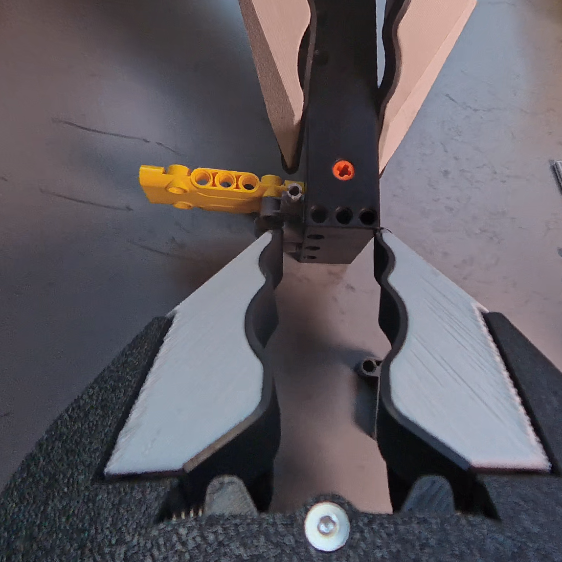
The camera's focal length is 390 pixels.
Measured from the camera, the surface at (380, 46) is 0.23 m away.
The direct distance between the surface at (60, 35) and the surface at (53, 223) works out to 0.11 m.
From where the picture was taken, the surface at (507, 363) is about 0.08 m away.
